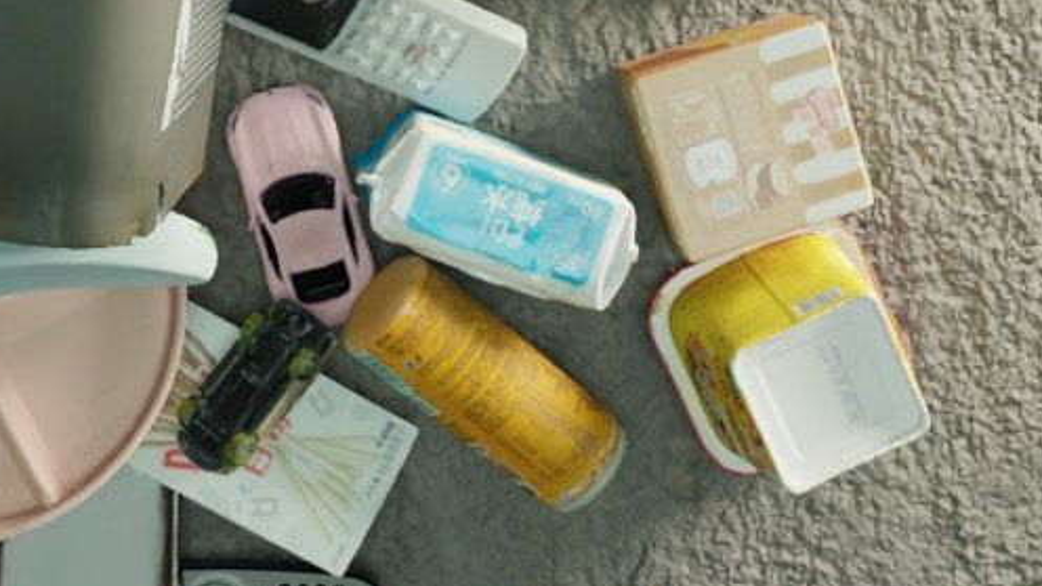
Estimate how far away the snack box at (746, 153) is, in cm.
93.7
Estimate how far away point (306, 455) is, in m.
0.944
